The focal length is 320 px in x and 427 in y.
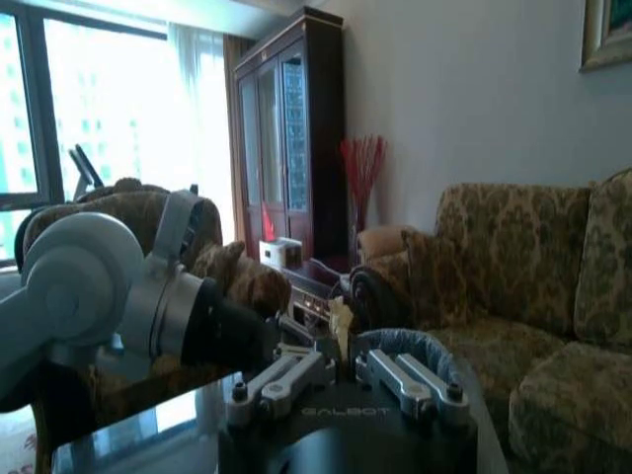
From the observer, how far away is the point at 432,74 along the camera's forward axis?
7.482 ft

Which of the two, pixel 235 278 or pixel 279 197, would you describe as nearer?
pixel 235 278

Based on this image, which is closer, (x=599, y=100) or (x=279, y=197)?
(x=599, y=100)

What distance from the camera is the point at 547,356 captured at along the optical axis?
4.241ft

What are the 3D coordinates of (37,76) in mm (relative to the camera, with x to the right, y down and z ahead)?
(-2797, -1225, 3166)

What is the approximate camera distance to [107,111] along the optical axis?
3.51 metres

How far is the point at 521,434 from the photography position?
3.432 feet

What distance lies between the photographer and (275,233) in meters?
3.46

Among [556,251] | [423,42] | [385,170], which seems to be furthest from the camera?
[385,170]

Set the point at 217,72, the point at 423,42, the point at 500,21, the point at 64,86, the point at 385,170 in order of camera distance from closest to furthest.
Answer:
the point at 500,21
the point at 423,42
the point at 385,170
the point at 64,86
the point at 217,72

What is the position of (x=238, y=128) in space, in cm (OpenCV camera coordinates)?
(-100.1, -104.9, 398.4)

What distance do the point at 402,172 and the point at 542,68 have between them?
1.04m

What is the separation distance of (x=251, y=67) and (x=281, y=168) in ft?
3.52

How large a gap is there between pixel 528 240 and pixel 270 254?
187.1 centimetres

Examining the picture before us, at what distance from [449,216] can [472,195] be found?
15.7 cm

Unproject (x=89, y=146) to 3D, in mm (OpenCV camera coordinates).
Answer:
(-2467, -763, 3422)

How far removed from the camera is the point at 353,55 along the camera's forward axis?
2.91 meters

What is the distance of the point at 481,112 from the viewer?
2029 mm

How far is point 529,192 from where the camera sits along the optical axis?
1.61m

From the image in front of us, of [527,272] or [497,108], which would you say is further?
[497,108]

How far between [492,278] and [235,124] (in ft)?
10.74

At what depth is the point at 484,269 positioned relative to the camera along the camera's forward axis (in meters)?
1.73

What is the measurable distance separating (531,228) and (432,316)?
1.954 feet
